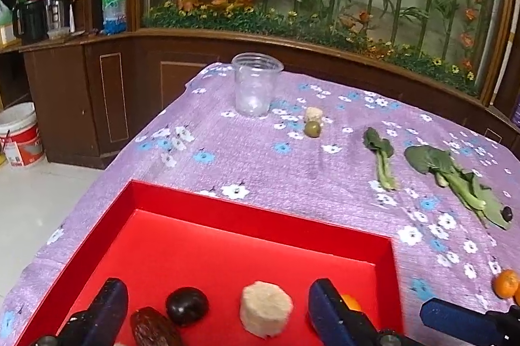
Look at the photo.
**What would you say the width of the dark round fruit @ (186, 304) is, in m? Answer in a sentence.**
The estimated width of the dark round fruit @ (186, 304) is 0.028 metres.

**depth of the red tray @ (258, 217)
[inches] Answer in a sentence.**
The camera sees the red tray @ (258, 217) at a depth of 9.4 inches.

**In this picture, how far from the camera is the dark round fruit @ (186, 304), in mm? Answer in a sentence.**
Along the camera's viewing axis, the dark round fruit @ (186, 304) is 181 millimetres out.

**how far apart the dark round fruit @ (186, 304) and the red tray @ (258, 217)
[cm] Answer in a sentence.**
The red tray @ (258, 217) lies at a distance from the dark round fruit @ (186, 304) of about 9.5 centimetres.

